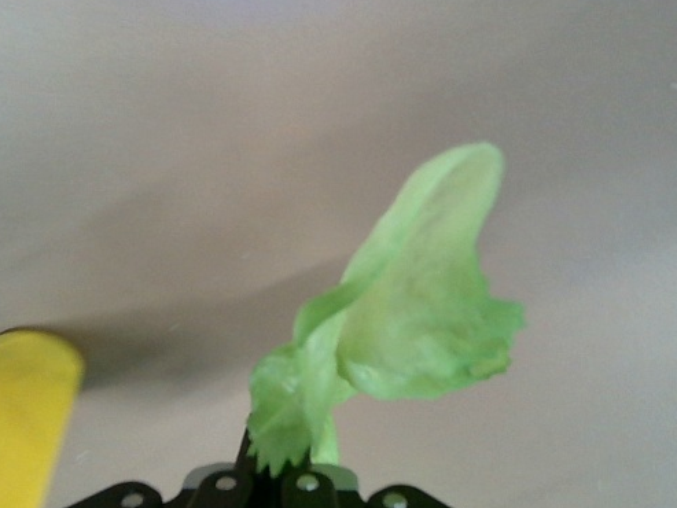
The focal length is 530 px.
Measure how far the ruffled green lettuce leaf at (x=409, y=310) and point (x=169, y=170) are from each other. [centimetres] Roughly is fine. 12 cm
what depth is the ruffled green lettuce leaf at (x=409, y=310) at
[centimetres] Roughly is fine. 16 cm
From the camera's point of view, is point (x=633, y=220) or point (x=647, y=475) farther away? point (x=647, y=475)
